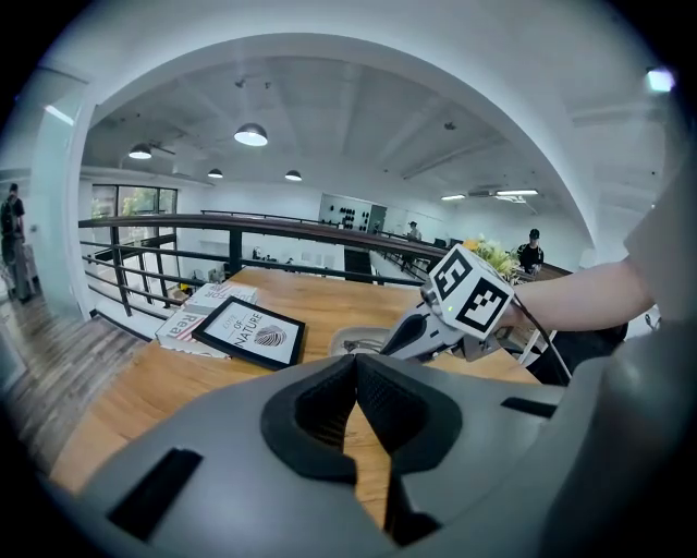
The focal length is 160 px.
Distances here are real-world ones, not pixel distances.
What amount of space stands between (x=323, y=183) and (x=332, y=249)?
2815 millimetres

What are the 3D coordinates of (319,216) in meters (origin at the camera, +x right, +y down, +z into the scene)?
(-1.366, -2.706, 7.080)

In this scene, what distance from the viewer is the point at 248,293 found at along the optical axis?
44.0cm

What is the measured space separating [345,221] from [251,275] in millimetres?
7292

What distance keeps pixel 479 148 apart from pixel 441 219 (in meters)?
4.900

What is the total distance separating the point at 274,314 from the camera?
39.3 cm

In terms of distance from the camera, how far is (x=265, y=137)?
1873mm

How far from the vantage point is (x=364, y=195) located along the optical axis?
21.928 feet

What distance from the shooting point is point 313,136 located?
4.317 metres

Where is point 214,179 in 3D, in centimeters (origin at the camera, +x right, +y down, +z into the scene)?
(-585.6, -418.6, 524.1)

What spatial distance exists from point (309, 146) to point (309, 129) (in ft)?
4.196

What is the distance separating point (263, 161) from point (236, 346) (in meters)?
7.568

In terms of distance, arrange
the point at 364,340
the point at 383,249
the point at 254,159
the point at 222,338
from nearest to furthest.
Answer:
the point at 222,338, the point at 364,340, the point at 383,249, the point at 254,159

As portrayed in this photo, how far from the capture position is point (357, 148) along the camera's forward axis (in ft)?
15.954

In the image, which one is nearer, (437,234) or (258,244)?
(258,244)

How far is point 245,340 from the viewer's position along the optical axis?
28.4 cm

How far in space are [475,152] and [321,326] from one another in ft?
16.706

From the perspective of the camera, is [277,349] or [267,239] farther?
[267,239]

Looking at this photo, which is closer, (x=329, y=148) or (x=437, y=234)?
(x=329, y=148)

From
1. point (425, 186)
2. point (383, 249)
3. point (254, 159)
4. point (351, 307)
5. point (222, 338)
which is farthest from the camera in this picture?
point (425, 186)

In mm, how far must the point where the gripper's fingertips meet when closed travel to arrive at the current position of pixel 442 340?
127

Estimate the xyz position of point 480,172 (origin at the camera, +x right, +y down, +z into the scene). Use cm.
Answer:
(395.1, -313.2, 367.4)

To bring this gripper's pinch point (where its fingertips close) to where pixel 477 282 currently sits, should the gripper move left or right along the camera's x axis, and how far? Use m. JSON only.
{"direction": "right", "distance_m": 0.114}

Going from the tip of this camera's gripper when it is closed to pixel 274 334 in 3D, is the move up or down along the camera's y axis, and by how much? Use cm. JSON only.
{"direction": "down", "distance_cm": 7.6}

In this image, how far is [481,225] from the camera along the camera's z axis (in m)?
5.452

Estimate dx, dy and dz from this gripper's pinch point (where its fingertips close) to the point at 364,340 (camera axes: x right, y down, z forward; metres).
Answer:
(0.030, 0.118, 0.307)

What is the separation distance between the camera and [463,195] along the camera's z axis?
4851mm
